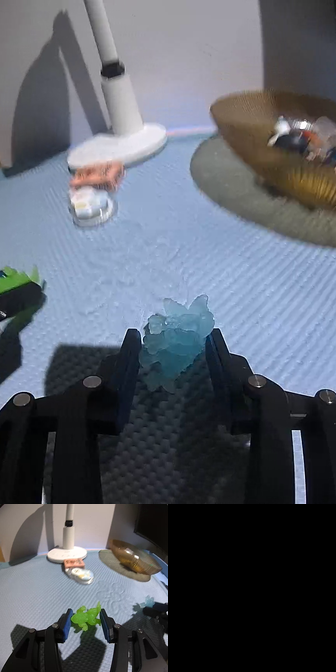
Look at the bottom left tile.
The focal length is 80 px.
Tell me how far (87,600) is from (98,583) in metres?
0.062

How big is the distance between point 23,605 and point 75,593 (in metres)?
0.120

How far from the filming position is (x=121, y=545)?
0.357 metres

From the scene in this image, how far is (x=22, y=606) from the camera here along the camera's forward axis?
0.424 ft

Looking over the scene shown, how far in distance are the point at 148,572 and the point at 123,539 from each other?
0.320 meters

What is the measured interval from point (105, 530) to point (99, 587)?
35.3 centimetres

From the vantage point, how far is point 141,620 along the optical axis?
0.417 ft

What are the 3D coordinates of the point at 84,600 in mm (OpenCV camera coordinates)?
(0, 26, 156)

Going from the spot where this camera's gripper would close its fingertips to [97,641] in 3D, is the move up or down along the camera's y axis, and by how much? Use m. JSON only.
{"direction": "down", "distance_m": 0.046}

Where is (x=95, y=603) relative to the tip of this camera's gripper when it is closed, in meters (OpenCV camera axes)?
(0.020, -0.008, 0.025)

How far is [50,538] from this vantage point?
0.301 meters

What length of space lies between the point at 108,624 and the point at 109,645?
5.9cm

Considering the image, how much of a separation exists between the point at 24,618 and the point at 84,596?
13.3 centimetres

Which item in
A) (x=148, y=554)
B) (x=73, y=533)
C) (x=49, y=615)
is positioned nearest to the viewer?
(x=49, y=615)

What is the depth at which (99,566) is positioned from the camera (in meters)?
0.254

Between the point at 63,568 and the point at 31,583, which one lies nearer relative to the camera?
the point at 31,583

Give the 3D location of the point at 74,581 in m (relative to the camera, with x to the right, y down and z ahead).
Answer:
(-0.023, -0.017, 0.193)

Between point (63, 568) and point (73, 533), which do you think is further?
point (73, 533)

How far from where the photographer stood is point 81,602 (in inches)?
6.02

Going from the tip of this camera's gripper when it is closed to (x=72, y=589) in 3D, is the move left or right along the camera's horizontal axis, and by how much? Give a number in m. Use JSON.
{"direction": "left", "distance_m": 0.028}

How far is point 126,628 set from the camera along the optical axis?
118 millimetres

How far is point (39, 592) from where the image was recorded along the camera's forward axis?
160 millimetres

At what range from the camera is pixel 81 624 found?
0.327 ft

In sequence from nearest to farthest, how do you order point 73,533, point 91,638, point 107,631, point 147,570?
1. point 107,631
2. point 91,638
3. point 147,570
4. point 73,533

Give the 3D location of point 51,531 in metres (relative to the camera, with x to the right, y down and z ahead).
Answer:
(-0.152, -0.264, 0.279)

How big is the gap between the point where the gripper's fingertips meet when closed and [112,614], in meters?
0.055
